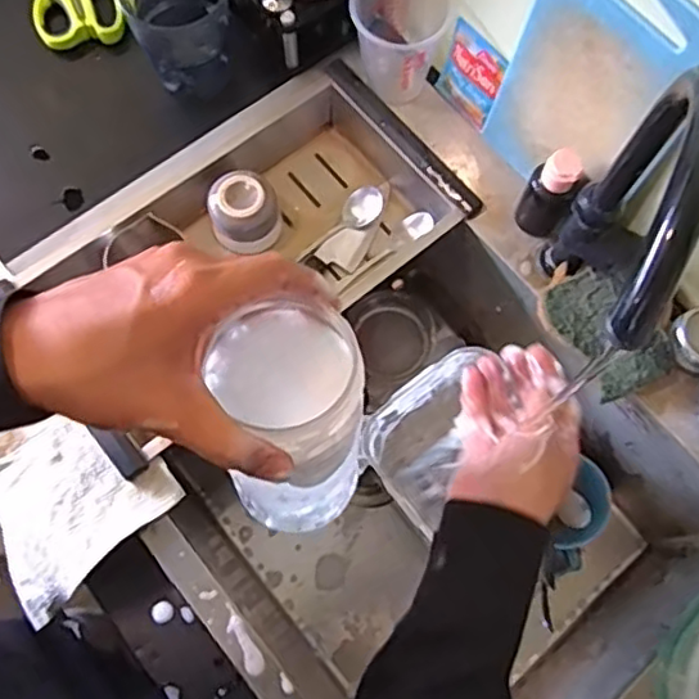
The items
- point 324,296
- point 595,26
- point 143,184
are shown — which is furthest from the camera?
point 143,184

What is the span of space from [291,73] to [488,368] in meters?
0.361

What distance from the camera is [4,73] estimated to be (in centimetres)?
70.1

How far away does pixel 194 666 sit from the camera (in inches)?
21.79

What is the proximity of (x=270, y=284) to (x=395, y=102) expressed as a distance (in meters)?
0.421

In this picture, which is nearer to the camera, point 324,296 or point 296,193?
point 324,296

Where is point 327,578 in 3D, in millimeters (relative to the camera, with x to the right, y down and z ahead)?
(-22, 236, 769)

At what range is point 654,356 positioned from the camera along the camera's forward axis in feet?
1.950

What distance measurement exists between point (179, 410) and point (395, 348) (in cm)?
51.0

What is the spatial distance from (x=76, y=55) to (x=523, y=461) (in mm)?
573

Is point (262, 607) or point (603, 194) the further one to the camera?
point (262, 607)

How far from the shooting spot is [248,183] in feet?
2.114

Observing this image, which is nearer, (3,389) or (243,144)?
(3,389)

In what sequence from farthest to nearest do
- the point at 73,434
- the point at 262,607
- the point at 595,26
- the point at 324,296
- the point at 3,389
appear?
the point at 262,607 → the point at 73,434 → the point at 595,26 → the point at 324,296 → the point at 3,389

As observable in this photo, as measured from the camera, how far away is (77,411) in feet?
1.097

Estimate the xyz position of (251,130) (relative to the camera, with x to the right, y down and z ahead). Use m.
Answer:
(-0.091, -0.204, 0.680)

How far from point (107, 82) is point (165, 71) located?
0.194 ft

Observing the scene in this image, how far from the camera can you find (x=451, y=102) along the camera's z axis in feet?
2.280

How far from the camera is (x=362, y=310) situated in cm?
79.2

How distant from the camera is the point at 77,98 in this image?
2.299 ft

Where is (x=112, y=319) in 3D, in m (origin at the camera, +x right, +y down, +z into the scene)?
(-0.105, -0.014, 0.332)

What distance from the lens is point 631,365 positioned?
0.596 meters

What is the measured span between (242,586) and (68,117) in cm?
48.5
